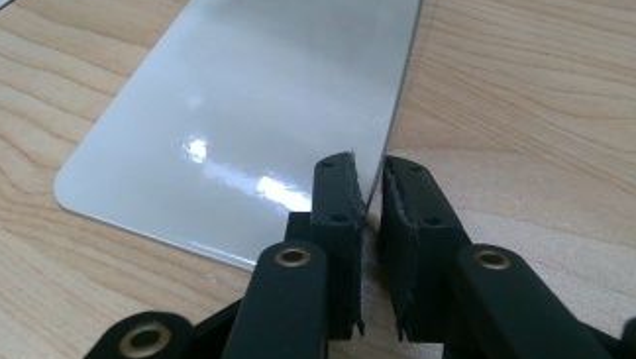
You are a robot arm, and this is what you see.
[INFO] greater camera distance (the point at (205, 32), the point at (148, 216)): The point at (205, 32)
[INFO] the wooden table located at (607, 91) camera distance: 5 inches
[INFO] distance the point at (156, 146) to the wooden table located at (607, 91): 6 inches
